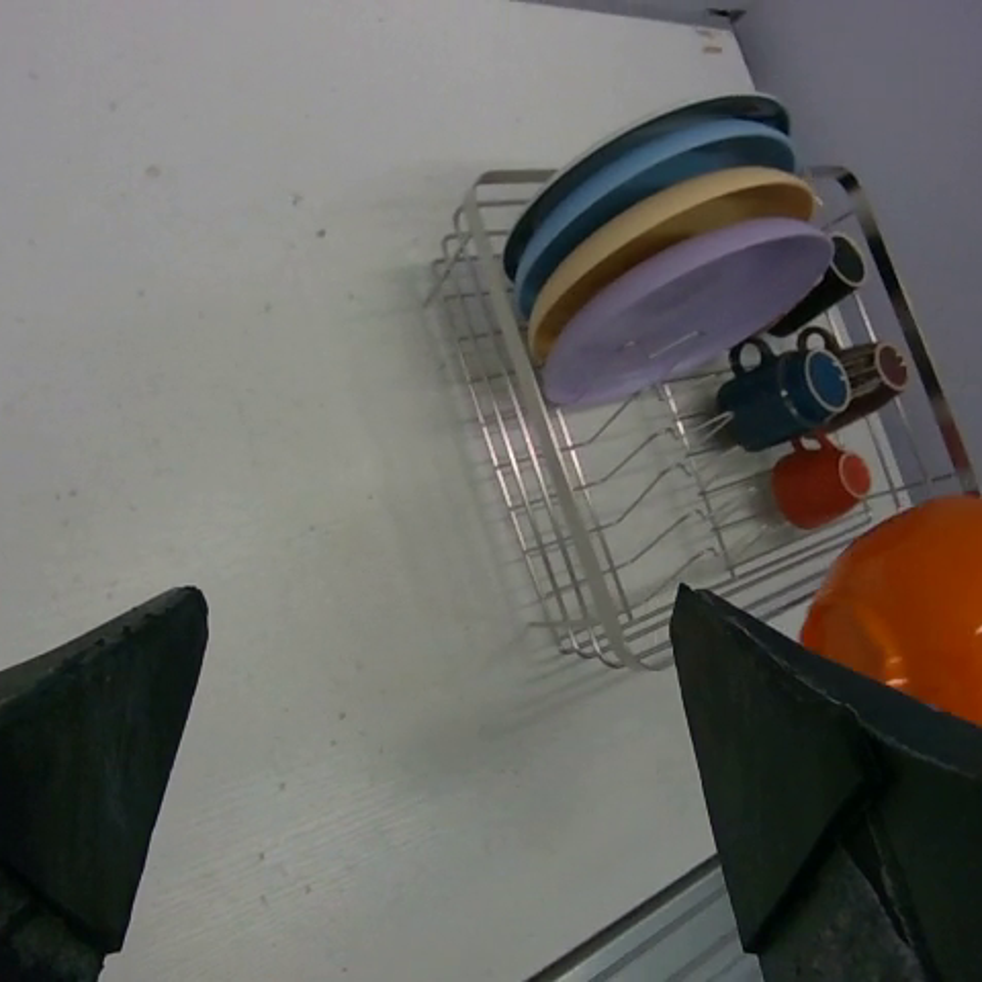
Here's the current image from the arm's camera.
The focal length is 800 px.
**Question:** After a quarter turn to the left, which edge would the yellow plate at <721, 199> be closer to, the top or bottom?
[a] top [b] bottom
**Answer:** [a]

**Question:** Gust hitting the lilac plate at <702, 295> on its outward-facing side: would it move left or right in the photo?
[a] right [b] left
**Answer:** [b]

